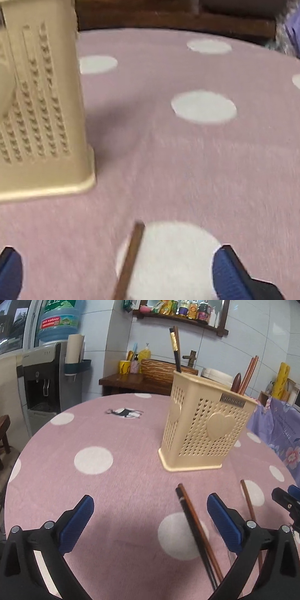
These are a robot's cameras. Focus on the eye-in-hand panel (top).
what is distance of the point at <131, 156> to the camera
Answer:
29.2 centimetres
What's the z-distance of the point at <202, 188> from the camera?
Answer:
25.7 centimetres
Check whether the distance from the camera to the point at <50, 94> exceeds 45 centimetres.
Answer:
No
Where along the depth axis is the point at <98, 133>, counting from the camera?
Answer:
32.2 centimetres
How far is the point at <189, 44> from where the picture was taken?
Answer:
52.4 centimetres
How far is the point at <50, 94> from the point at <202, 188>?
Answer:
13.4 centimetres
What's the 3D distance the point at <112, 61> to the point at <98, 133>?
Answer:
18.8 centimetres
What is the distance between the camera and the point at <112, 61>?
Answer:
47.2 centimetres
